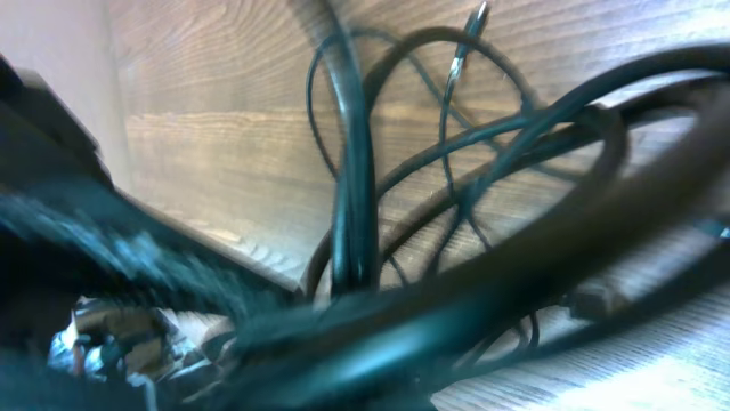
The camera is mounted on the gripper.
The spot at (576, 376) sits 22.5 cm from the camera.
Between the spot at (245, 131) and the spot at (325, 46), the greater distance from the camera belongs to the spot at (245, 131).
The actual distance between the spot at (245, 131) and the spot at (438, 154) is close to 26.5 cm.
By my estimate, the spot at (548, 155) is 21.4 cm from the camera.
In the depth comparison of the spot at (211, 147) and the spot at (431, 153), the closer one is the spot at (431, 153).
The camera is separated from the spot at (438, 154) by 26.5 cm.
